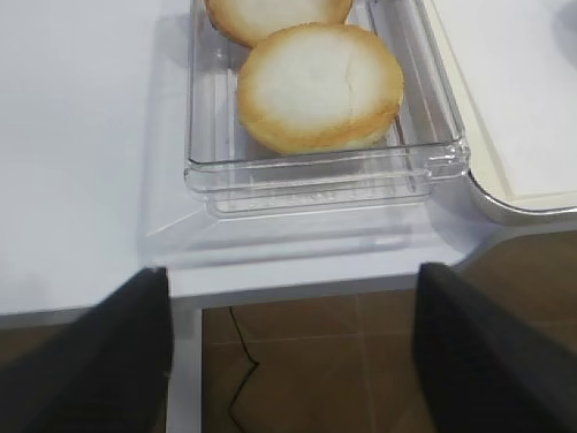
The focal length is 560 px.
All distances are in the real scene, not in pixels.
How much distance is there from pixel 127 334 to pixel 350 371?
3.284 feet

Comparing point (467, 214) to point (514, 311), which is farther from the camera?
point (514, 311)

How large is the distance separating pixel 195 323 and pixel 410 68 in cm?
84.0

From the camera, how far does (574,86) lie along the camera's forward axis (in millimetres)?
344

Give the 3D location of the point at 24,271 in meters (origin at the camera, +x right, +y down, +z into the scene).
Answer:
(-0.137, 0.028, 0.296)

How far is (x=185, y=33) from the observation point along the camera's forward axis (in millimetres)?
391

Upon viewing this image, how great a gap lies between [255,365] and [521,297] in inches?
21.28

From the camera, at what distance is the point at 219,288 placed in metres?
0.285

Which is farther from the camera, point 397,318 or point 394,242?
point 397,318

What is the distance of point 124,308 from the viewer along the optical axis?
0.097 meters

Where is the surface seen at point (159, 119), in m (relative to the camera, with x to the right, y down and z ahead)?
(-0.080, -0.061, 0.349)

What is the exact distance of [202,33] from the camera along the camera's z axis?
38.8 cm

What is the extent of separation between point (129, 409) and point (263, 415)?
0.973 metres

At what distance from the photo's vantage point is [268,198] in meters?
0.294

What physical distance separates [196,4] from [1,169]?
0.155 metres

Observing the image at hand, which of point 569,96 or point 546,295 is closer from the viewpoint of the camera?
point 569,96

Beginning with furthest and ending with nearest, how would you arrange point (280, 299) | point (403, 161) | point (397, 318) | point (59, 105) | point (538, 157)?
point (397, 318), point (59, 105), point (538, 157), point (280, 299), point (403, 161)

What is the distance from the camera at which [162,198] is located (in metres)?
0.316

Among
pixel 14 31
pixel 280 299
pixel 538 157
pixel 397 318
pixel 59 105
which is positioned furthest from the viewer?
pixel 397 318

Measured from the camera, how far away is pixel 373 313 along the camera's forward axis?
1.104 meters

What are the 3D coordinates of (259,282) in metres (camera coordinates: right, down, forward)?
(-0.015, 0.033, 0.286)

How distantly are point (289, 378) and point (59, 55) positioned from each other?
792 mm

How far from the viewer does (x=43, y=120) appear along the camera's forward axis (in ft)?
1.158
